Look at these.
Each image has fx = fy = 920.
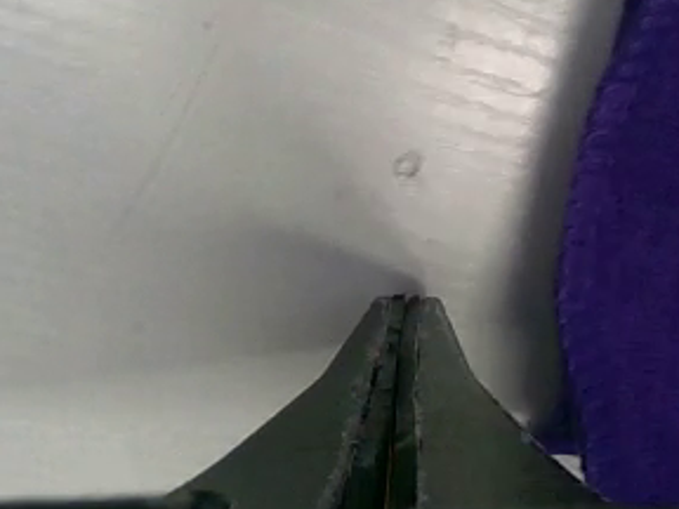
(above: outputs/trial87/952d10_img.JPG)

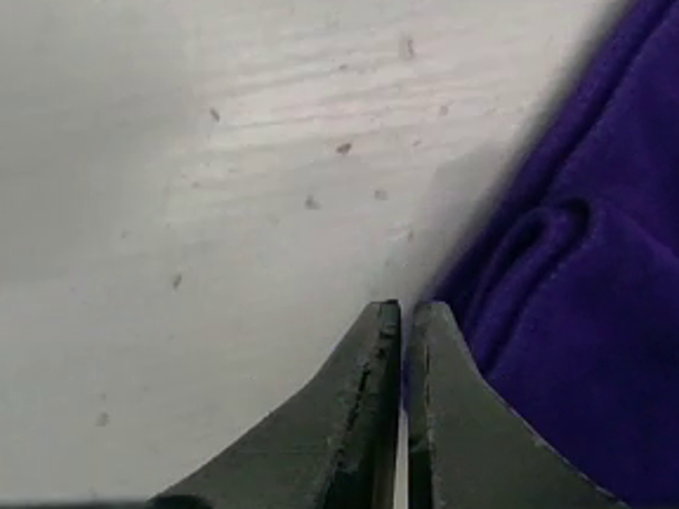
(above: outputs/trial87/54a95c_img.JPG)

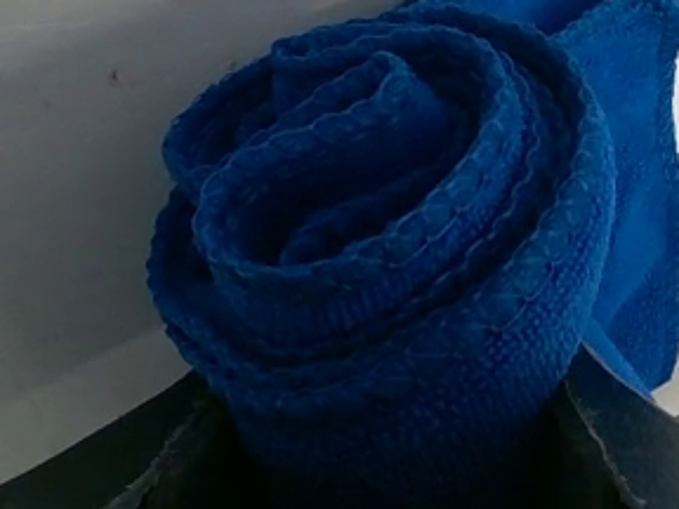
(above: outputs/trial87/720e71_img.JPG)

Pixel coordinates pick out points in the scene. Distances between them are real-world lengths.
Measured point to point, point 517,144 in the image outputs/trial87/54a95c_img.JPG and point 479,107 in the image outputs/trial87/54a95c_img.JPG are 17 millimetres apart.
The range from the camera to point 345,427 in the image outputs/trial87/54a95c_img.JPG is 95 millimetres.
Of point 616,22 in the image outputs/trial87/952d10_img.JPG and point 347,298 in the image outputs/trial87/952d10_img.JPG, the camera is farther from point 347,298 in the image outputs/trial87/952d10_img.JPG.
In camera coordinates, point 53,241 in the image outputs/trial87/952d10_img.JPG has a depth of 140 millimetres.
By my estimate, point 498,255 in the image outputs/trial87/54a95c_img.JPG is 241 millimetres from the camera.
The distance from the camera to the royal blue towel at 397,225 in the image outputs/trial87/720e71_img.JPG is 90 millimetres.
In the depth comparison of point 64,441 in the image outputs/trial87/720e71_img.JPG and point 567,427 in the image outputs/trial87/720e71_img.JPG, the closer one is point 567,427 in the image outputs/trial87/720e71_img.JPG.
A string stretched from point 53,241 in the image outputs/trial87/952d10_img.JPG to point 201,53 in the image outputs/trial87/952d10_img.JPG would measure 37 millimetres.
